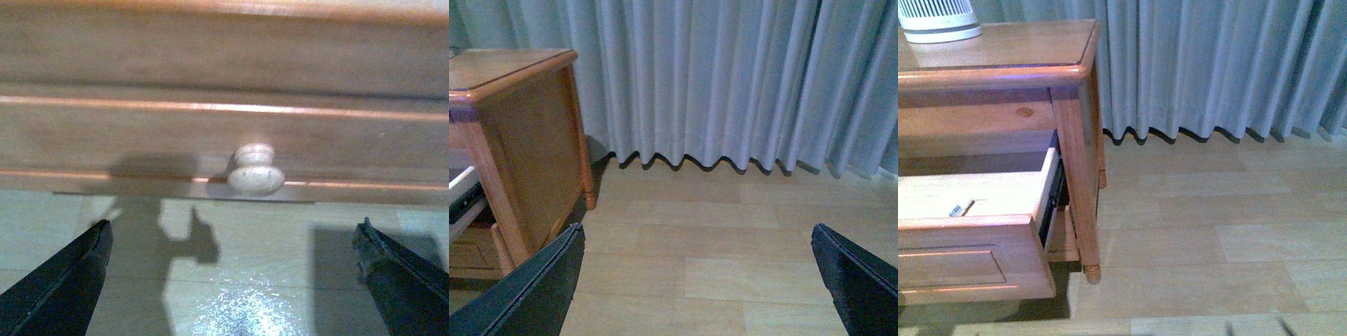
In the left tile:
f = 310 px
**I'm aiming for the round pale wooden knob @ (256, 170): left or right from here?**
right

**Report the depth value at the round pale wooden knob @ (256, 170).**
roughly 11.8 cm

